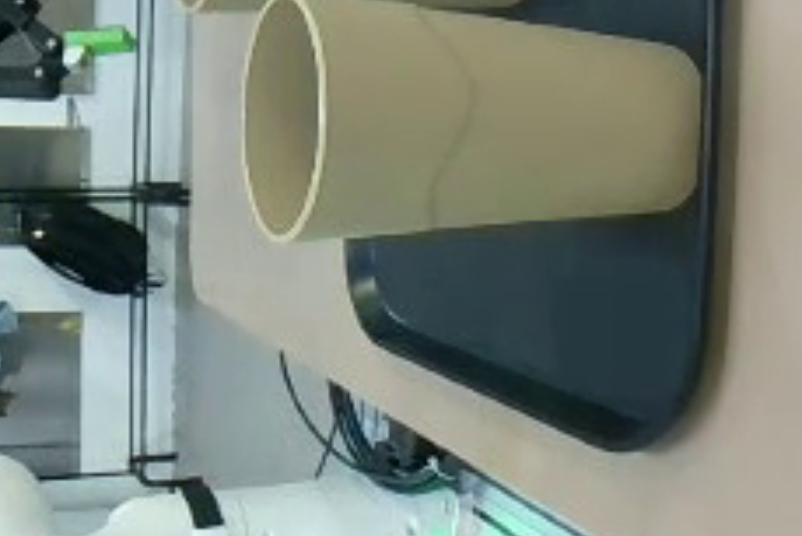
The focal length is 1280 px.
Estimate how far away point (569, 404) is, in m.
0.541
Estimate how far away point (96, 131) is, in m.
4.120
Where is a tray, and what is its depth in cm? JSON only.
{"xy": [576, 324], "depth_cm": 54.3}
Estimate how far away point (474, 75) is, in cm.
41.2
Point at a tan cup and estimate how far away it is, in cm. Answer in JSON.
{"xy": [397, 117], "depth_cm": 39.8}
